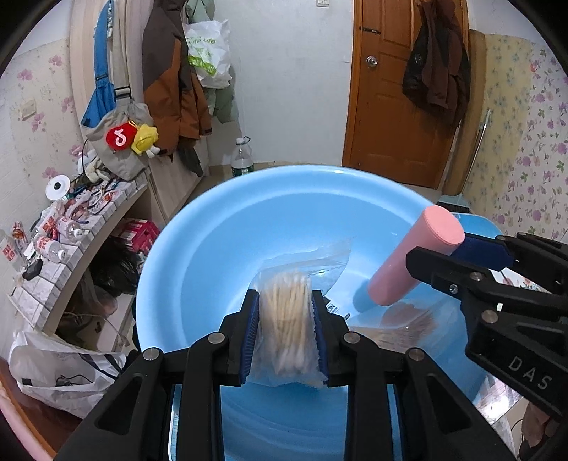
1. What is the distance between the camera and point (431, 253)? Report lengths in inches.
Its depth is about 3.8 in.
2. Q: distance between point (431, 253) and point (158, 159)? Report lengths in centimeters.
About 106.7 cm.
